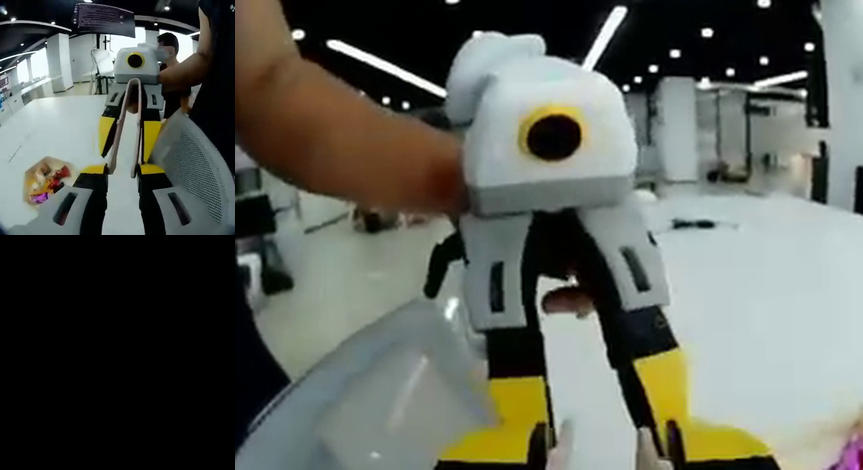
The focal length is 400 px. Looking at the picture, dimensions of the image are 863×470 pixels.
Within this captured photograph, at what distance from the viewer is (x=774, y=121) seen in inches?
208.39

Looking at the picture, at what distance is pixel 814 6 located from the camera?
296.5 cm

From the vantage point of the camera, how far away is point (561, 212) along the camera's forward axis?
0.194m

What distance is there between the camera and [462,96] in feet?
0.585

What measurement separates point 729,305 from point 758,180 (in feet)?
18.933

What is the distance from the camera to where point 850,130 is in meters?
2.511

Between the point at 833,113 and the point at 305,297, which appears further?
the point at 305,297

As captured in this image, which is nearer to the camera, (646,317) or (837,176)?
(646,317)

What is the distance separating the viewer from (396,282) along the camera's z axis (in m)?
3.725

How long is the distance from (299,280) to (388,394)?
14.519ft

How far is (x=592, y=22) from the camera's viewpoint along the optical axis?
4.552 metres

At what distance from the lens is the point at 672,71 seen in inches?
222.70

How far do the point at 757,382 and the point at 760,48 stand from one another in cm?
570.6

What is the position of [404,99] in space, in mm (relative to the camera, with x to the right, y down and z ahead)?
(-2437, -2209, 6170)

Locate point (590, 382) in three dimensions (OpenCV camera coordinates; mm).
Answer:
(45, 173, 448)

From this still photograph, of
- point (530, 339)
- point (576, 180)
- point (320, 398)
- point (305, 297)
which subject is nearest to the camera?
point (530, 339)

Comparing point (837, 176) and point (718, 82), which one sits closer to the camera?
point (837, 176)

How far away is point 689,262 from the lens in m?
0.855

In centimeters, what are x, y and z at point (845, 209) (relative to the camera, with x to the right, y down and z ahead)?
(238.2, -23.3, 265.8)

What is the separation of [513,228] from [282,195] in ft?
14.936

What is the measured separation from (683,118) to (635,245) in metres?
6.387

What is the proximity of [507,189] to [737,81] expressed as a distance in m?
6.268

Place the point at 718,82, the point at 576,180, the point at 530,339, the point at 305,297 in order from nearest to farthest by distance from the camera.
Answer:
the point at 530,339 → the point at 576,180 → the point at 305,297 → the point at 718,82
